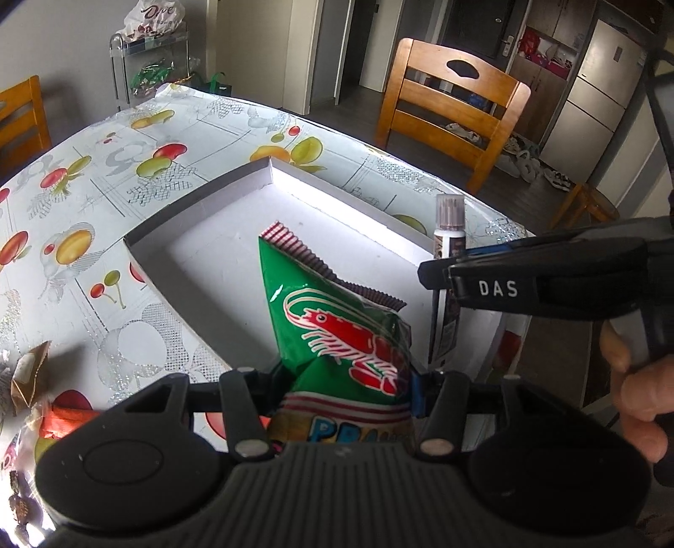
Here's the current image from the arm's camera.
<question>What's the camera depth reading for the surface at x=405, y=243, in m?</question>
<answer>0.295m.</answer>
<question>What's the camera depth reading for the surface at x=362, y=421, in m?</question>
<answer>0.097m.</answer>
<question>Okay, the surface at x=383, y=384 versus the surface at x=98, y=215: which one's closer to the camera?</question>
<answer>The surface at x=383, y=384.</answer>
